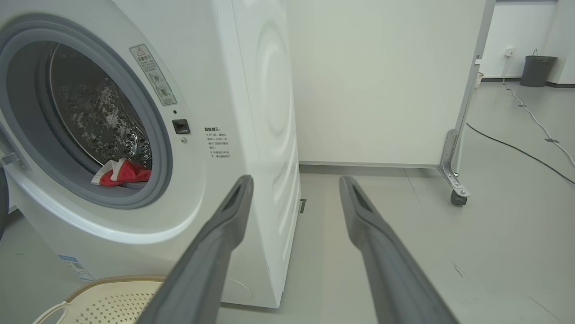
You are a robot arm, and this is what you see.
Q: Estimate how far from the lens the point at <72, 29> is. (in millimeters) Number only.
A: 273
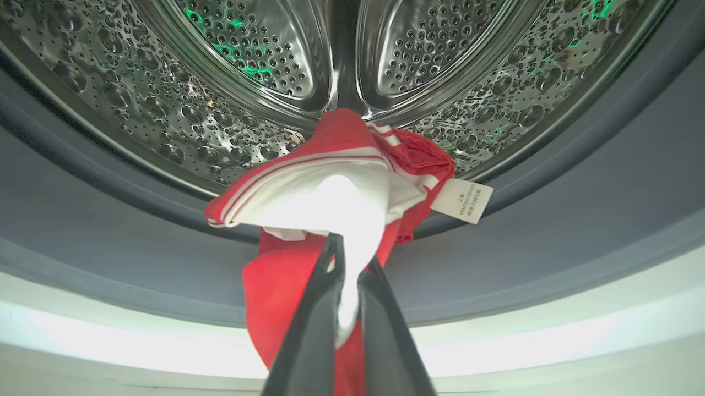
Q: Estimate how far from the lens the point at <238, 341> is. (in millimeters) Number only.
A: 181
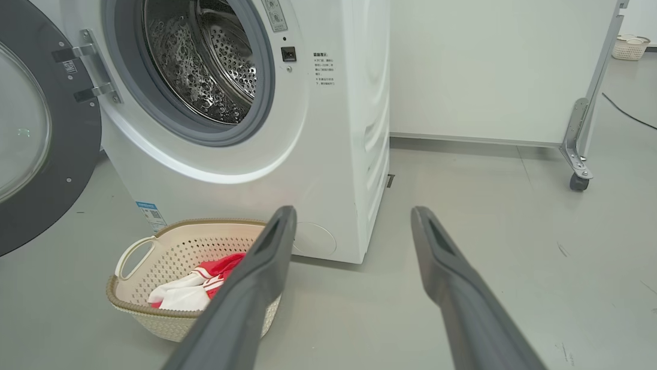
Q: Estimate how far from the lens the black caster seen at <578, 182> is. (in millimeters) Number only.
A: 823
